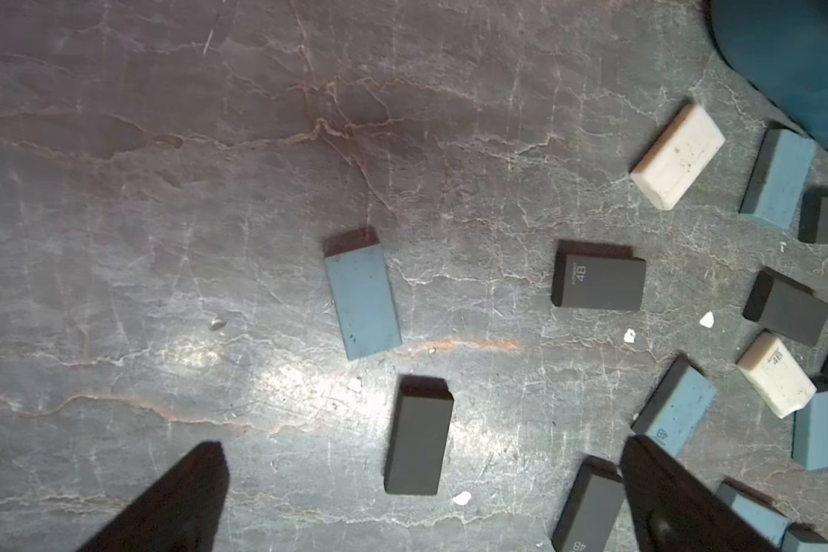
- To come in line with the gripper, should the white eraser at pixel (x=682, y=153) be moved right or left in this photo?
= left
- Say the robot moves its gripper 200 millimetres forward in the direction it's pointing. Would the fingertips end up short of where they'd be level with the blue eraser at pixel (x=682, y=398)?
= no
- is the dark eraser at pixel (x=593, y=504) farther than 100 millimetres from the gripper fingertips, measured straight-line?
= yes
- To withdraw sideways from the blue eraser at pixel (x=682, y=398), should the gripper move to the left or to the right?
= left
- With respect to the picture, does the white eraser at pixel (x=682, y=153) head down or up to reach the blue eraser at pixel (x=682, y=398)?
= down
